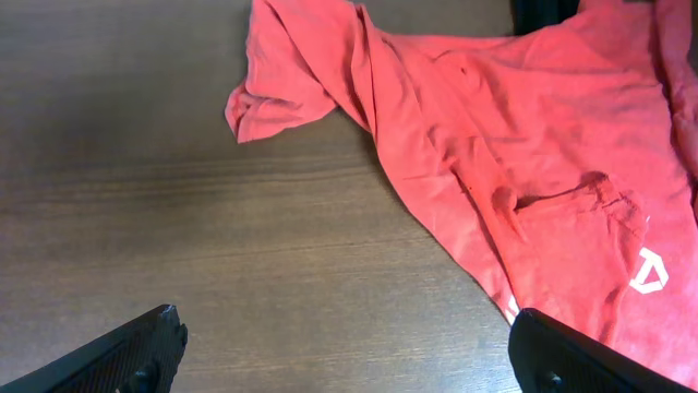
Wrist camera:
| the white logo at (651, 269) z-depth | 32 centimeters |
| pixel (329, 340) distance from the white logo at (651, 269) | 30 centimeters |
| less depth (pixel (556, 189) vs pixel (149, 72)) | Pixel (556, 189) |
